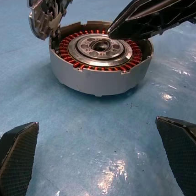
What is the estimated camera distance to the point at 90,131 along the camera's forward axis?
0.129m

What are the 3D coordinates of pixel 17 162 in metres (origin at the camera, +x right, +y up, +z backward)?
(-0.033, -0.027, -0.070)

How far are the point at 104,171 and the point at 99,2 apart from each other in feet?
0.918

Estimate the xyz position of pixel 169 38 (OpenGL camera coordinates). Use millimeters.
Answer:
(98, 82, -257)

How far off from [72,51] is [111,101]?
5.4 cm

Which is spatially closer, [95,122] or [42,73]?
[95,122]

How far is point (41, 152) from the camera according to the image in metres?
0.111

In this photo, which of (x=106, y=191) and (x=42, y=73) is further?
(x=42, y=73)

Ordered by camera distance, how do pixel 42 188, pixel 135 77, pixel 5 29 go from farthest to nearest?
pixel 5 29, pixel 135 77, pixel 42 188

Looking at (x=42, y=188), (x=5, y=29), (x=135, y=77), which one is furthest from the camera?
(x=5, y=29)

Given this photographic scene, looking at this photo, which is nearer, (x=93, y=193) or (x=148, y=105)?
(x=93, y=193)

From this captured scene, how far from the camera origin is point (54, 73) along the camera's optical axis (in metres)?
0.149

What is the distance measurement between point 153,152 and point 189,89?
90mm

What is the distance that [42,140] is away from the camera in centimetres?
11.6

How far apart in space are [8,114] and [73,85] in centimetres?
5.2

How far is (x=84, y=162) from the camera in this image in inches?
4.41

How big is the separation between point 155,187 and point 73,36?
140 mm

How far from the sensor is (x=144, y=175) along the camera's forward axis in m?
0.114

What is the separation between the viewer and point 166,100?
0.167m

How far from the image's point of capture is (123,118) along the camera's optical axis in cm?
14.2

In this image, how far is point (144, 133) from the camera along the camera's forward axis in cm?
13.7

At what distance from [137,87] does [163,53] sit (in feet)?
0.259

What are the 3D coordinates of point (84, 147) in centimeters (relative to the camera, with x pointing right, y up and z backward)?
(-0.9, -3.3, -11.9)
